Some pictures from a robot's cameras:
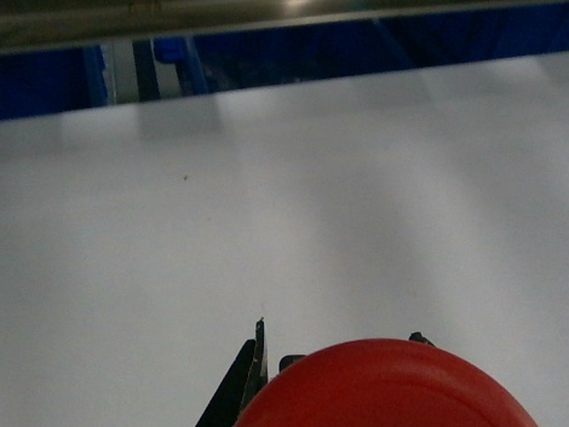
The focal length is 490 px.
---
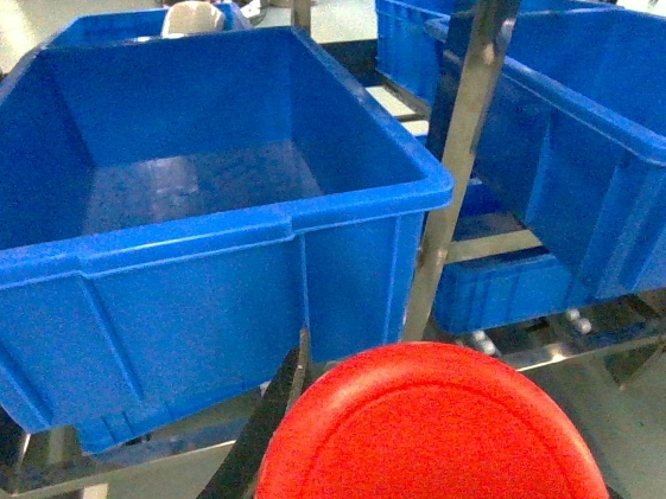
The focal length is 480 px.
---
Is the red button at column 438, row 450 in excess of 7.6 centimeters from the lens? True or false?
False
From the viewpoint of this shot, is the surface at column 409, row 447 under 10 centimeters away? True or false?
True
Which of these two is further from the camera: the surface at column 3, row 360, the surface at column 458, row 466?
The surface at column 3, row 360
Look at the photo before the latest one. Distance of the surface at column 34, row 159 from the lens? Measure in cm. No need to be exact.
31 centimeters
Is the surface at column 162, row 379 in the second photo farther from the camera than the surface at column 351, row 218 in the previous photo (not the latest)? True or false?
True
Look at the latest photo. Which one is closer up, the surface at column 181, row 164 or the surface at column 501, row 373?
The surface at column 501, row 373
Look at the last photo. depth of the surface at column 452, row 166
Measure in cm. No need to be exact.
47 centimeters
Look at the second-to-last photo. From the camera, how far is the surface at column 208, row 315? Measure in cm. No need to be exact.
26 centimeters
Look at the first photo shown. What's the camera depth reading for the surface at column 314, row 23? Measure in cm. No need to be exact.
28 centimeters
